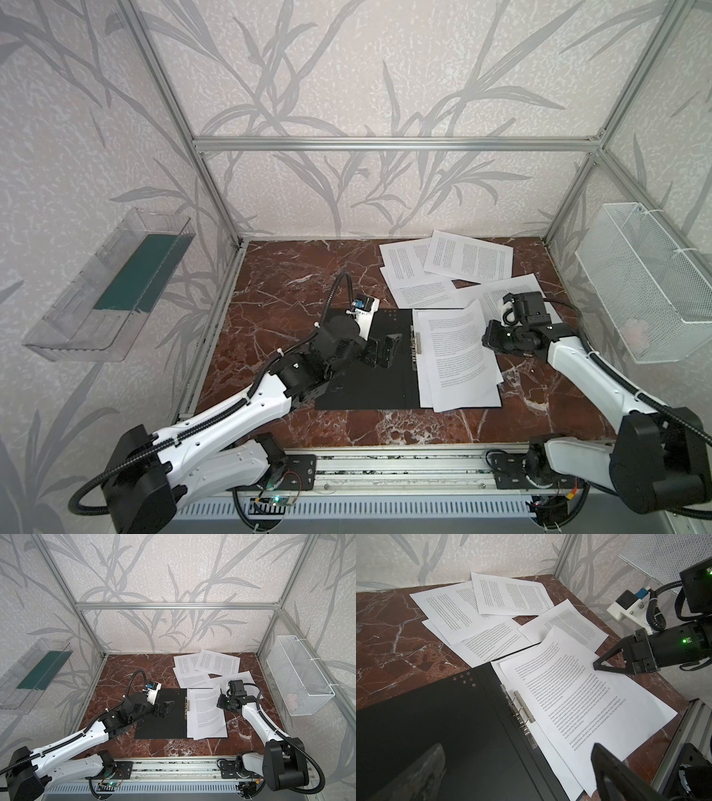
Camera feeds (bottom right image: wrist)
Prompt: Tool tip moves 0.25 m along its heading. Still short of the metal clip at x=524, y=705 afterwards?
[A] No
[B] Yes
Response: [A] No

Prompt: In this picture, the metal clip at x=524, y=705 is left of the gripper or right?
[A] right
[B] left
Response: [A] right

